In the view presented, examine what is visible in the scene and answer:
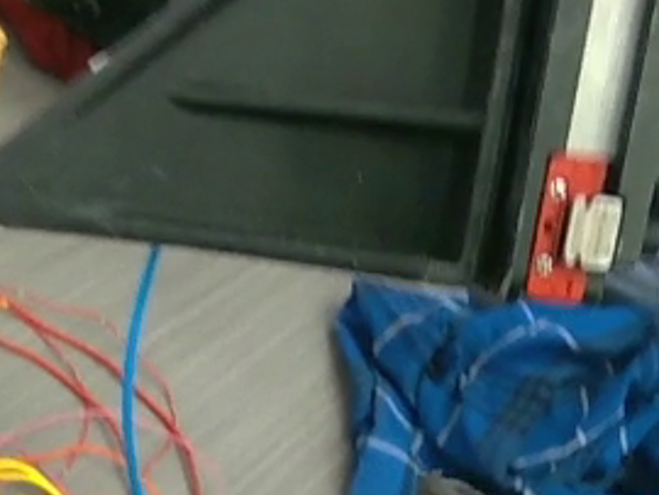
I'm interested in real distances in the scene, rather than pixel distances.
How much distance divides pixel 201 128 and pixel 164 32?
0.051 feet

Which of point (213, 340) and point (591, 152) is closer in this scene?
point (591, 152)

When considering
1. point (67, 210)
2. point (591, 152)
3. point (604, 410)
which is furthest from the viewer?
point (604, 410)

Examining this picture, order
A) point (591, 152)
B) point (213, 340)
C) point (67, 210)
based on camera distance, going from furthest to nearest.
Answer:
point (213, 340)
point (67, 210)
point (591, 152)

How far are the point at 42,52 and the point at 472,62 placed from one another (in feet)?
2.059

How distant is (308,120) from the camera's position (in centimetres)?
15.4

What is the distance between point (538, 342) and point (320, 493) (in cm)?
16.0

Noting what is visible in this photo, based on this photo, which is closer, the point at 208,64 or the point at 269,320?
the point at 208,64

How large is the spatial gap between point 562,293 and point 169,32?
0.234ft

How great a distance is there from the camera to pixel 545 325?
60.0 cm

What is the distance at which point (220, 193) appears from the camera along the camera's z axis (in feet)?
0.509

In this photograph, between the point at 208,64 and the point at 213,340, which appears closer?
the point at 208,64

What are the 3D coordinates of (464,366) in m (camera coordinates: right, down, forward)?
(0.083, 0.075, 0.606)

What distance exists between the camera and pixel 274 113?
0.154m

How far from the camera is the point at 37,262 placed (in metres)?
0.590

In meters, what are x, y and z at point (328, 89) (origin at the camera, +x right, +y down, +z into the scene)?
(-0.001, -0.024, 0.153)

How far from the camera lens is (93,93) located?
0.510 feet

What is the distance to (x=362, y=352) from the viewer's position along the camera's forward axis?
24.96 inches

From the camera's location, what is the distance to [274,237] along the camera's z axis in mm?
152

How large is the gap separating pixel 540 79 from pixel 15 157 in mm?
82

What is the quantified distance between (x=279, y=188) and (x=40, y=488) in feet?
1.229

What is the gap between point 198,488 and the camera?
0.517 metres

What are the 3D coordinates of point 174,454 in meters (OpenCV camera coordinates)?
(-0.088, 0.117, 0.529)
